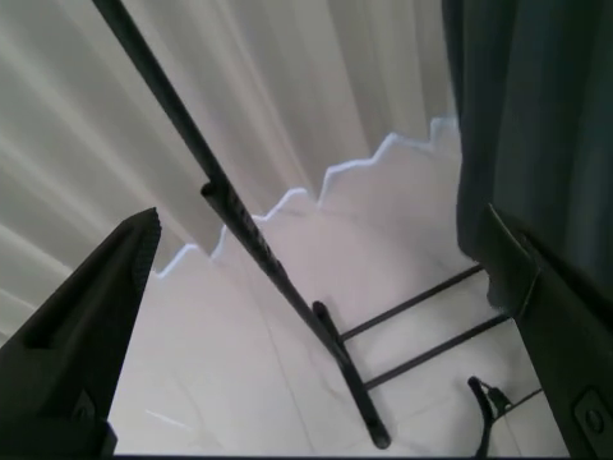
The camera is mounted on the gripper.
> Camera-to-spot at pixel (37,77) range?
[A] 68.4 inches
[B] 35.0 inches
[C] 18.0 inches
[D] 133.3 inches
B
> need distance the spot at pixel (102,76) to the spot at pixel (341,182)
[A] 31.5 inches
[B] 12.8 inches
[C] 20.1 inches
A
> Distance of the spot at pixel (10,229) from the lens?
[A] 12.7 inches
[B] 23.2 inches
[C] 42.1 inches
[D] 76.4 inches
C
> Find the difference in distance from the camera, the spot at pixel (341,182) versus the spot at pixel (400,42).
[A] 5.3 inches
[B] 14.8 inches
[C] 10.5 inches
[D] 7.5 inches
C
